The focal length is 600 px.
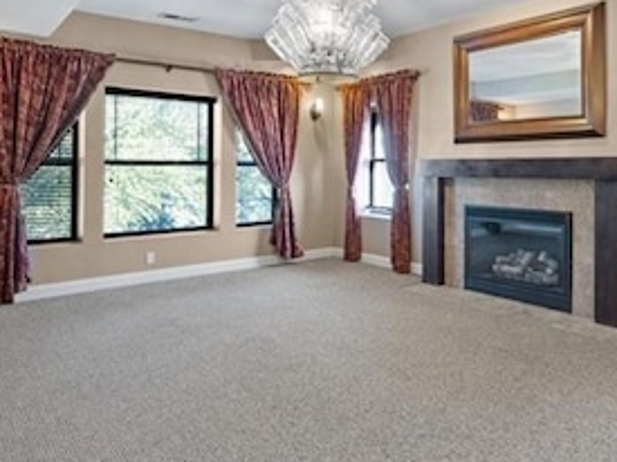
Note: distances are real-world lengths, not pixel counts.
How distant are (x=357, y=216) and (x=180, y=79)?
252 cm

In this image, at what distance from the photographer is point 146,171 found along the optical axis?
264 inches

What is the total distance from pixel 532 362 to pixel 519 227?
185cm

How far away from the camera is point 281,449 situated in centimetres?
279

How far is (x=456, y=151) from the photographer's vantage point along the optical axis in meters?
5.85

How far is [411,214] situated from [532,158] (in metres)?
1.85

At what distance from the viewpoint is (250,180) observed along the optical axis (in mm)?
7267

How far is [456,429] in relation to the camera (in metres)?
2.82

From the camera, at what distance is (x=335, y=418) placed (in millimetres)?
3056

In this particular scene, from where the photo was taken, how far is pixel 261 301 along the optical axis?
5543 millimetres

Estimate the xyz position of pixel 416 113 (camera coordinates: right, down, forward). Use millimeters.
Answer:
(1206, -1305, 6366)

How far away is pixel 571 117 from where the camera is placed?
4.67 m

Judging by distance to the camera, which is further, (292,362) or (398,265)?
(398,265)

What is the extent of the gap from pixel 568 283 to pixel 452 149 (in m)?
1.89

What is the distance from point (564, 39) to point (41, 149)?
4.72m

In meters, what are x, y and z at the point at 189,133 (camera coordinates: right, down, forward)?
(-1.23, -1.11, 6.89)

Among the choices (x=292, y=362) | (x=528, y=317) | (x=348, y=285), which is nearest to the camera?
(x=292, y=362)

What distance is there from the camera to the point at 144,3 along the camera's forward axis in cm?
570

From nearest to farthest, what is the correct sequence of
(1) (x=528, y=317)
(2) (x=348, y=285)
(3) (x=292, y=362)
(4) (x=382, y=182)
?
(3) (x=292, y=362), (1) (x=528, y=317), (2) (x=348, y=285), (4) (x=382, y=182)

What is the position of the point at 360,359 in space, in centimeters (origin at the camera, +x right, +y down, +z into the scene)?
(36, 79, 387)

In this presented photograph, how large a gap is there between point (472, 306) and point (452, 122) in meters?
1.94

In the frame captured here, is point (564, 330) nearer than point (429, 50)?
Yes

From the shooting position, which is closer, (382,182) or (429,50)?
(429,50)
